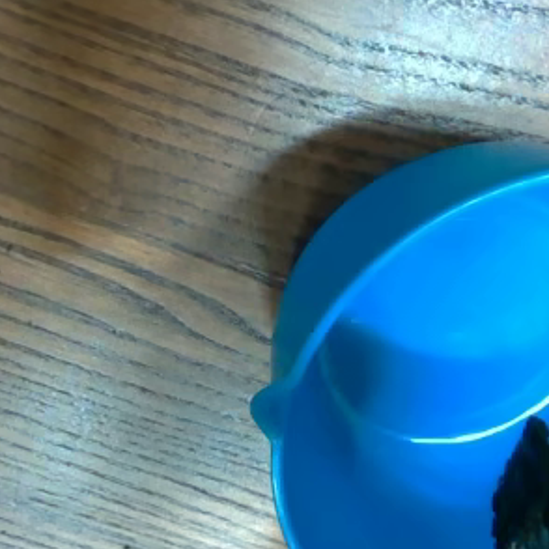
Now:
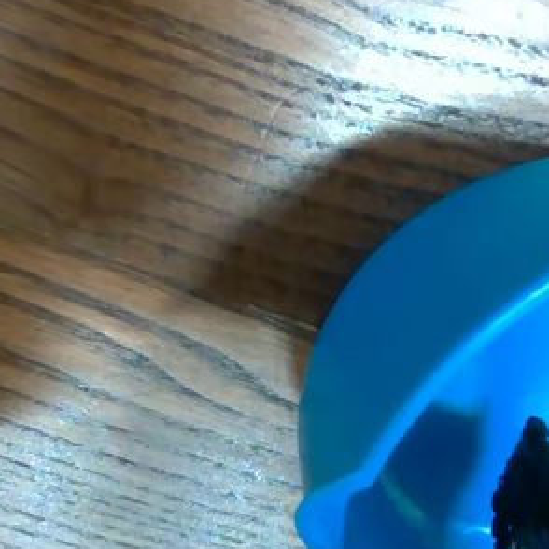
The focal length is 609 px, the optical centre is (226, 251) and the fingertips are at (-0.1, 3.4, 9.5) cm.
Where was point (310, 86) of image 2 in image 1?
[287, 93]
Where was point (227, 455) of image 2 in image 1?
[225, 384]
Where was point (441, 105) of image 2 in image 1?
[389, 107]
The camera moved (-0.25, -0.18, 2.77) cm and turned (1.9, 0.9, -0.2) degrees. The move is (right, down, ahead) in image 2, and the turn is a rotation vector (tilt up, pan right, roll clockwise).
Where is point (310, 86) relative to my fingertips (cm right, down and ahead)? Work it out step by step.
Same point in image 1: (287, 93)
Lens distortion: small
Without the rotation = (287, 93) rotated by (-1.9, -0.9, 0.2) degrees = (277, 115)
Parallax in x = 277 - 310 = -33 px
Pixels from centre = 277 - 226 = 51 px
Depth = (focal length * move right - pixels from centre * move ahead) / parallax = (609 * (-0.25) - 51 * 2.77) / (-33) = (-152.25 - 141.27) / (-33) = -293.52 / (-33) = 8.9 cm
Right of the camera = (x - centre x) * depth / focal length = (310 - 226) * 8.9 / 609 = 1.2 cm
Down from the camera = (y - centre y) * depth / focal length = (86 - 251) * 8.9 / 609 = -2.4 cm
Offset = (right, down, depth) - fingertips = (1.2, -2.4, 8.9) - (-0.1, 3.4, 9.5) = (1.3, -5.8, -0.6) cm
Would closing now pinch that exact spot? no
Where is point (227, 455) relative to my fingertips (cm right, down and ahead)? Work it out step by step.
Same point in image 1: (225, 384)
Lens distortion: small
Without the rotation = (225, 384) rotated by (-1.9, -0.9, 0.2) degrees = (215, 405)
Parallax in y = 405 - 455 = -50 px
Pixels from centre = 405 - 251 = 154 px
Depth = (focal length * move down - pixels from centre * move ahead) / parallax = (609 * (-0.18) - 154 * 2.77) / (-50) = (-109.62 - 426.58) / (-50) = -536.2 / (-50) = 10.7 cm
Right of the camera = (x - centre x) * depth / focal length = (227 - 226) * 10.7 / 609 = 0.0 cm
Down from the camera = (y - centre y) * depth / focal length = (455 - 251) * 10.7 / 609 = 3.6 cm
Offset = (right, down, depth) - fingertips = (0.0, 3.6, 10.7) - (-0.1, 3.4, 9.5) = (0.1, 0.2, 1.2) cm
Would closing now pinch that exact spot? maybe
